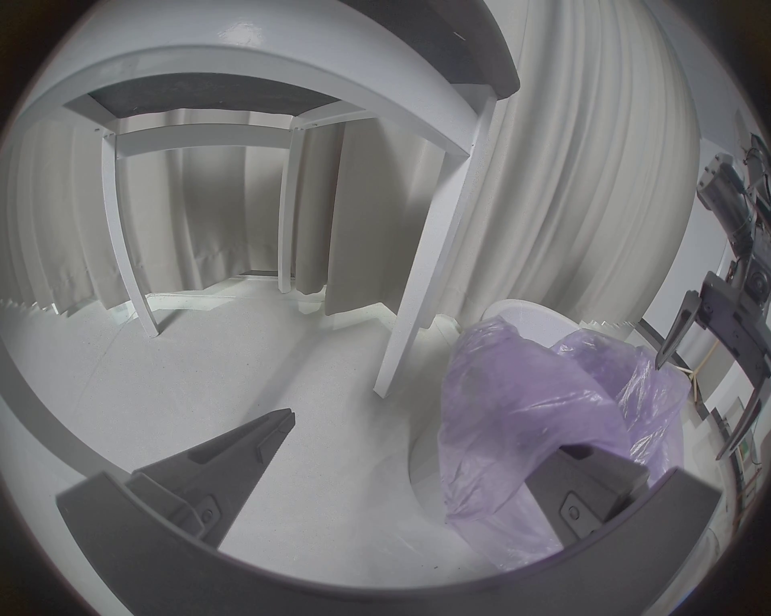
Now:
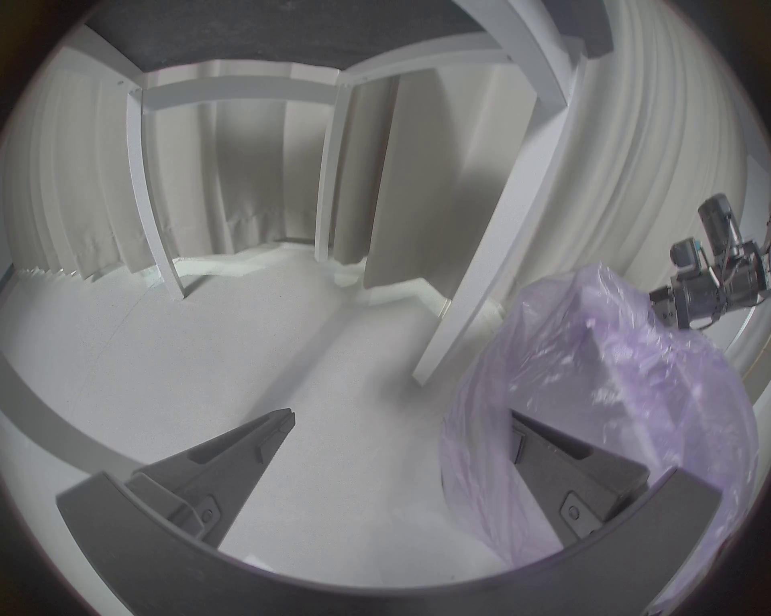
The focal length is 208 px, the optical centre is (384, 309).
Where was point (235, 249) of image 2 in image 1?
[204, 284]
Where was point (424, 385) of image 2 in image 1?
[384, 397]
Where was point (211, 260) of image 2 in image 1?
[181, 295]
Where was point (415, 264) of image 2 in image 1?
[371, 289]
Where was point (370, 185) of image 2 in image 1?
[325, 220]
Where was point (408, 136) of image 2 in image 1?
[355, 177]
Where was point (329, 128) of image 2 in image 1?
[285, 168]
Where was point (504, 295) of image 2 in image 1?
[457, 311]
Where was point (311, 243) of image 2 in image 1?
[274, 275]
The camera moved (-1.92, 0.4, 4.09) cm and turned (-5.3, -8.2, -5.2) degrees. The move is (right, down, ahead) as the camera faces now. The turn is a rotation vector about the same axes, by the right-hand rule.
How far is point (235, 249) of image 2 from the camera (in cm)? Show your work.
In image 1: (204, 284)
Lens distortion: too large to triangulate
Depth ≈ 40.4 cm
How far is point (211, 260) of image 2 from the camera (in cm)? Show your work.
In image 1: (181, 295)
Lens distortion: too large to triangulate
Depth ≈ 40.9 cm
